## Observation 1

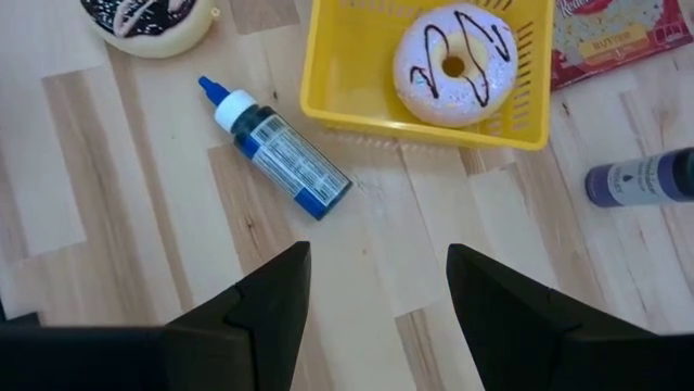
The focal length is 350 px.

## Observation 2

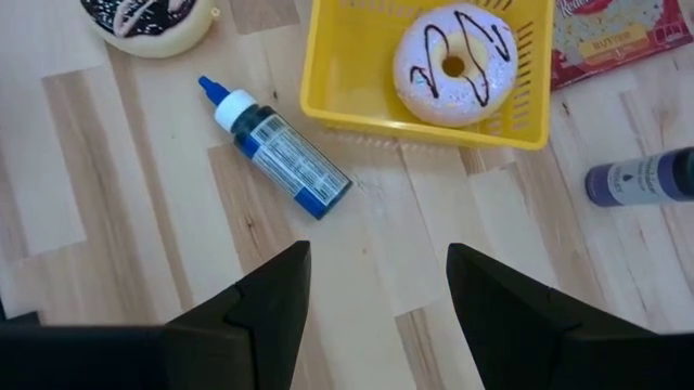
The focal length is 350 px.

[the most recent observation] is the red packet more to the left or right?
Right
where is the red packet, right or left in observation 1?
Right
